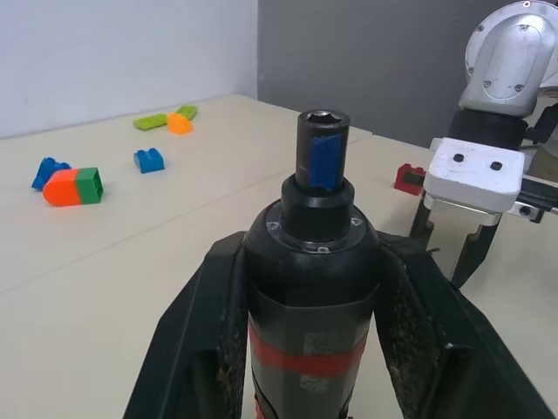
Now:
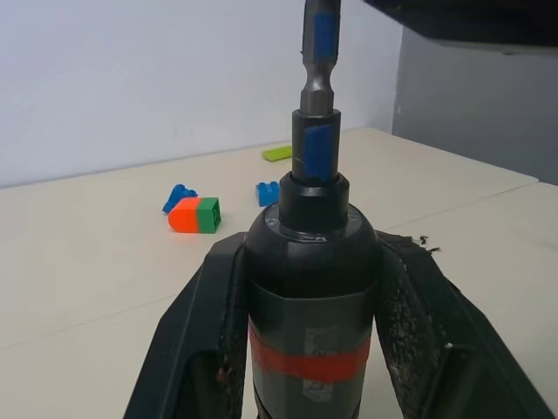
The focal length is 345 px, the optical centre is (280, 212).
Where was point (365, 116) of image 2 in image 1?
[232, 83]
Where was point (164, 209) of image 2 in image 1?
[33, 186]
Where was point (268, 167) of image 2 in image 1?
[142, 135]
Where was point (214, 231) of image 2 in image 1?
[98, 201]
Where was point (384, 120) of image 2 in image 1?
[249, 86]
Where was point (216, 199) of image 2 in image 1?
[96, 169]
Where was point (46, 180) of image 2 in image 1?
out of view
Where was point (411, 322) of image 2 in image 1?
on the gripper
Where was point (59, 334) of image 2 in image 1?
out of view
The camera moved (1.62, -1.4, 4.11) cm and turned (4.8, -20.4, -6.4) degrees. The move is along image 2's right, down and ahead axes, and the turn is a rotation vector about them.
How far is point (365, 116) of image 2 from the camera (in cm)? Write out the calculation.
In image 1: (232, 83)
Lens distortion: small
Without the rotation = (232, 83) rotated by (-4.8, 20.4, 6.4) degrees = (369, 115)
Parallax in x = 369 - 365 = 4 px, too small to triangulate
Depth by eye ≈ 76.6 cm
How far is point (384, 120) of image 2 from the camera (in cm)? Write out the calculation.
In image 1: (249, 86)
Lens distortion: small
Without the rotation = (249, 86) rotated by (-4.8, 20.4, 6.4) degrees = (386, 118)
Parallax in x = 386 - 384 = 2 px, too small to triangulate
Depth by eye ≈ 78.9 cm
